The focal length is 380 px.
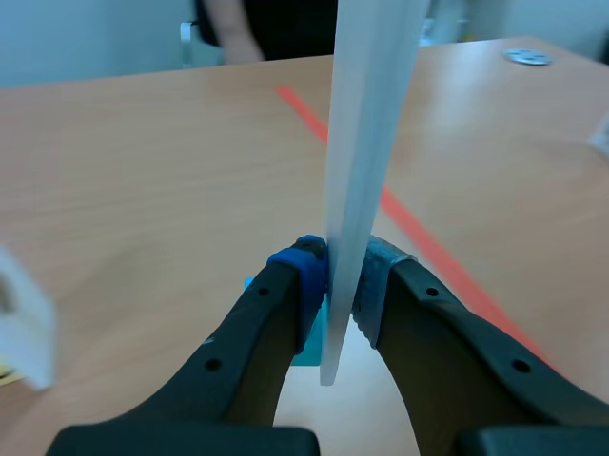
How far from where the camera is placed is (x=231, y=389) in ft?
0.201

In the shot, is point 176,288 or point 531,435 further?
point 176,288

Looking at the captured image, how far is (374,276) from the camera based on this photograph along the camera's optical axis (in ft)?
0.343

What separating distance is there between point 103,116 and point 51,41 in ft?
1.966

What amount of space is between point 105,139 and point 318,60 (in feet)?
1.046

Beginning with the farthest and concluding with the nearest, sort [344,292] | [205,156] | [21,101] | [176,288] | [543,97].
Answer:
[543,97]
[21,101]
[205,156]
[176,288]
[344,292]

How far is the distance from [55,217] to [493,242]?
0.347 m

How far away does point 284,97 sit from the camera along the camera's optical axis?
17.82 inches

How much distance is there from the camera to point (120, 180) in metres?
0.326

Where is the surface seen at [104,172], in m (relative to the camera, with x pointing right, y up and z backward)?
(-0.182, 0.057, -0.332)

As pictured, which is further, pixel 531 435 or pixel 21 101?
pixel 21 101

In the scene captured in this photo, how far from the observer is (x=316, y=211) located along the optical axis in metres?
0.313

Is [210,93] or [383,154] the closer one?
[383,154]

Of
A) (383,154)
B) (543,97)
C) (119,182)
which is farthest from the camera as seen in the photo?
(543,97)

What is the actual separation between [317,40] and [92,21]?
20.19 inches

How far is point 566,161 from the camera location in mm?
394

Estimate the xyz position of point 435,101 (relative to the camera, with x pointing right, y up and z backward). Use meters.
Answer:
(0.162, 0.171, -0.472)

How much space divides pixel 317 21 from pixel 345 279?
0.741 meters

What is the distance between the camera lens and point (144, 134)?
0.378 metres

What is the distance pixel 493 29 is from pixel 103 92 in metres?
1.932

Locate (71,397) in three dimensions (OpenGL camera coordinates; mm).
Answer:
(-126, -87, -197)

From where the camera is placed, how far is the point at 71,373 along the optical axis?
20.6 centimetres

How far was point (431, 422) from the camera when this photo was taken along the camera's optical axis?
8.5 centimetres
